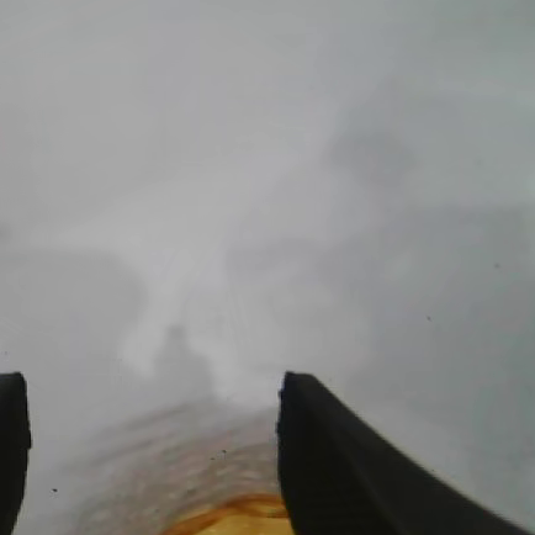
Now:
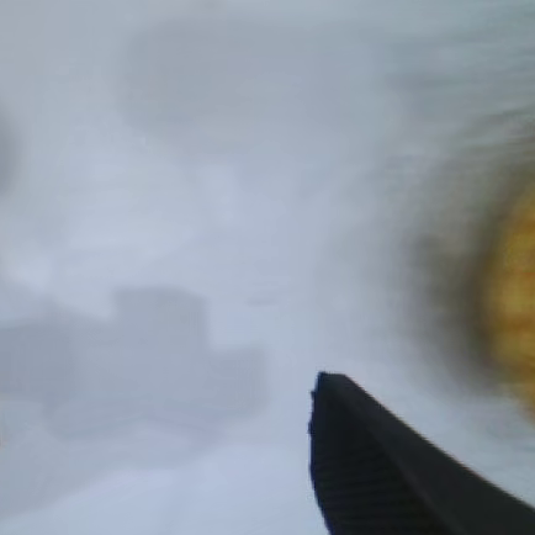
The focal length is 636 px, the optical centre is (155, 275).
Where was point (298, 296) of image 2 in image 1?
out of view
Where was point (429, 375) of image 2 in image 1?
out of view
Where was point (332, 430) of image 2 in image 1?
on the gripper
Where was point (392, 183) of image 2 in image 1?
out of view
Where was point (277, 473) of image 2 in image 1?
out of view
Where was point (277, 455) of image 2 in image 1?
out of view
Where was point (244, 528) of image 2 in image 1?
out of view
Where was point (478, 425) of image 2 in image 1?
out of view
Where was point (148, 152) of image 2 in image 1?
out of view
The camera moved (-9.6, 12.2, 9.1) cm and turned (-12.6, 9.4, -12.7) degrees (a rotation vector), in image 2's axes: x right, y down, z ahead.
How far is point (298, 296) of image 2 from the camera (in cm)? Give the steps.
Match in image 1: out of view, so can't triangulate
Depth by eye ≈ 19.1 cm
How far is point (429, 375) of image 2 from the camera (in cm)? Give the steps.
Match in image 1: out of view, so can't triangulate
Depth by eye ≈ 20.1 cm
